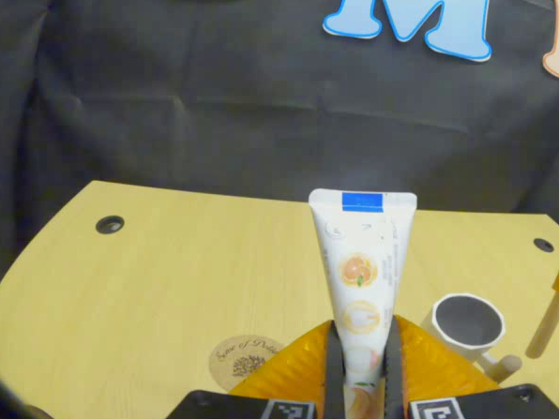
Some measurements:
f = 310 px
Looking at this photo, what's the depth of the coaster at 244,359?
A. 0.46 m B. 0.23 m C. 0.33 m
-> C
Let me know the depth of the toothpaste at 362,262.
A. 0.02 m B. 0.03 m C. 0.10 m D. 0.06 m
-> C
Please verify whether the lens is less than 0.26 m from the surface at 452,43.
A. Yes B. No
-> B
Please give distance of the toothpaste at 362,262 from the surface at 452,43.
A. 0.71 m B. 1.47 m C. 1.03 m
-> A
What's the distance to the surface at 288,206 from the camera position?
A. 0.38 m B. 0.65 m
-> B
